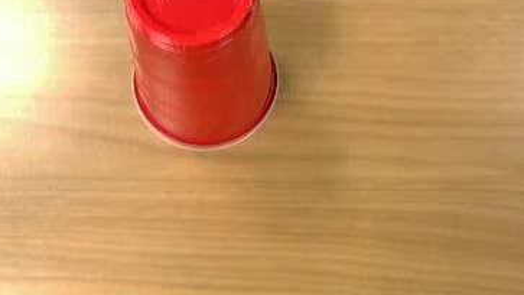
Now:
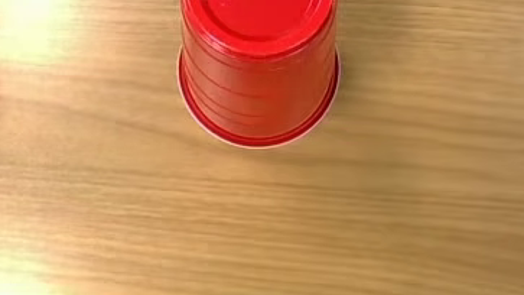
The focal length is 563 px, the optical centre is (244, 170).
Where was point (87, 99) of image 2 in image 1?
[51, 115]
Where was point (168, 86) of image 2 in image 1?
[124, 99]
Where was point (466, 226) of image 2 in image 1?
[402, 207]
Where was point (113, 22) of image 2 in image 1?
[73, 47]
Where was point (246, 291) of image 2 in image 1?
[204, 280]
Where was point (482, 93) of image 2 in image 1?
[406, 89]
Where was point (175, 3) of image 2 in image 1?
[128, 27]
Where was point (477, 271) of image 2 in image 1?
[415, 247]
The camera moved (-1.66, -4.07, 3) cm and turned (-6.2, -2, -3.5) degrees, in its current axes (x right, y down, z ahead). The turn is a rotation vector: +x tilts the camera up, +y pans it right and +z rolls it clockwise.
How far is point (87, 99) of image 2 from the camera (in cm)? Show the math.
Same point in image 1: (51, 115)
Lens distortion: small
With the camera's turn undone = (51, 115) rotated by (6.2, 2, 3.5) degrees = (75, 42)
Parallax in y = 42 − 99 = -57 px
Pixels from centre = 42 − 170 = -128 px
Depth = (focal length × move down − pixels from centre × move ahead) / parallax = (563 × (-4.07) − (-128) × 3) / (-57) = (-2291.41 − (-384)) / (-57) = -1907.41 / (-57) = 33.5 cm
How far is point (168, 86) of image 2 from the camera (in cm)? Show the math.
Same point in image 1: (124, 99)
Lens distortion: small
With the camera's turn undone = (124, 99) rotated by (6.2, 2, 3.5) degrees = (149, 30)
Parallax in y = 30 − 86 = -56 px
Pixels from centre = 30 − 170 = -140 px
Depth = (focal length × move down − pixels from centre × move ahead) / parallax = (563 × (-4.07) − (-140) × 3) / (-56) = (-2291.41 − (-420)) / (-56) = -1871.41 / (-56) = 33.4 cm
